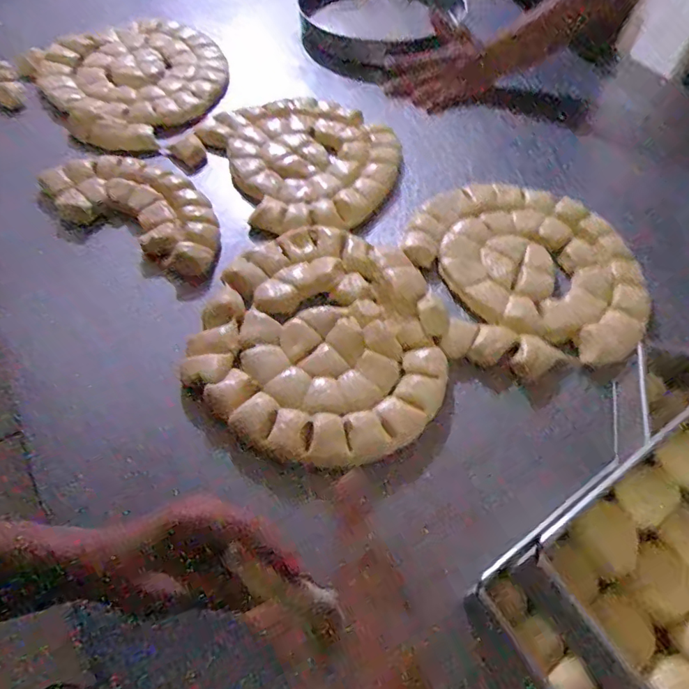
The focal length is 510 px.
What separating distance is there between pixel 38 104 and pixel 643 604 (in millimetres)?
1006

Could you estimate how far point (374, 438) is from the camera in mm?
494

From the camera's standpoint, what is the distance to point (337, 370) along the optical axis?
0.53 metres

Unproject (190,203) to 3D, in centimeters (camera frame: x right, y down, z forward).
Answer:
(-20.2, -18.4, 66.4)

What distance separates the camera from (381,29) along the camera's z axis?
44.67 inches

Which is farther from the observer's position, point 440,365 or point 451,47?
point 451,47

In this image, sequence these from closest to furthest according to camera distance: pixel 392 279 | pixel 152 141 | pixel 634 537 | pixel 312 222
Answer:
pixel 634 537, pixel 392 279, pixel 312 222, pixel 152 141

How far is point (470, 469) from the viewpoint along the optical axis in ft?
1.62

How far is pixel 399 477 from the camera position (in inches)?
19.17

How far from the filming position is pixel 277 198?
678mm

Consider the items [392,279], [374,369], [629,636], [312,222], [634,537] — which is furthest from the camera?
[312,222]

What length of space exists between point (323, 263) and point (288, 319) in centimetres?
9.1

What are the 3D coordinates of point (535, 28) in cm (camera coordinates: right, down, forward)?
(30.8, -51.1, 82.0)

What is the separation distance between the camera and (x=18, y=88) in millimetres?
827

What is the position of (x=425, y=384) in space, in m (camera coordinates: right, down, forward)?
(0.083, 0.042, 0.526)

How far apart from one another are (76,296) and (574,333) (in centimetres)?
58.8

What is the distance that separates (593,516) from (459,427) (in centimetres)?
19.1

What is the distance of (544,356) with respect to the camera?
564 mm

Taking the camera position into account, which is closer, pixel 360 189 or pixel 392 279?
pixel 392 279

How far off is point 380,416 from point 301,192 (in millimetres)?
344

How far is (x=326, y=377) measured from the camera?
0.53 meters

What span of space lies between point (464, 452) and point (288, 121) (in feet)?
1.92
